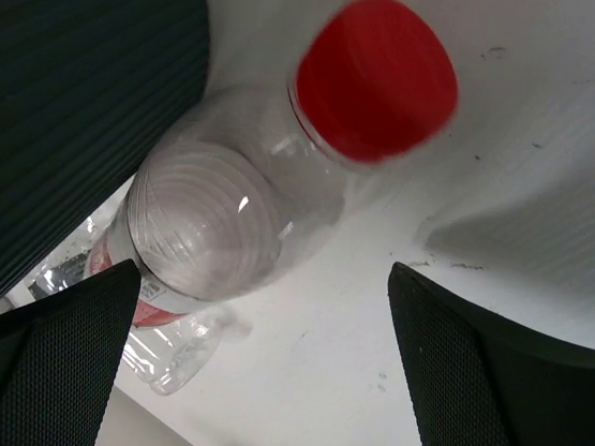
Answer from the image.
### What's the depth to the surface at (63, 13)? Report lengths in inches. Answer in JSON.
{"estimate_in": 3.7}

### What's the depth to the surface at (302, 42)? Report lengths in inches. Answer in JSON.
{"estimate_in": 5.0}

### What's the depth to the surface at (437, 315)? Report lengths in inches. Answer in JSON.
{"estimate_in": 4.2}

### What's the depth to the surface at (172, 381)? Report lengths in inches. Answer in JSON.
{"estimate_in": 11.4}

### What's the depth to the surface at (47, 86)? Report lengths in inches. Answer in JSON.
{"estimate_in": 3.8}

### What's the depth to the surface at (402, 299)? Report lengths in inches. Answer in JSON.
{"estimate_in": 5.3}

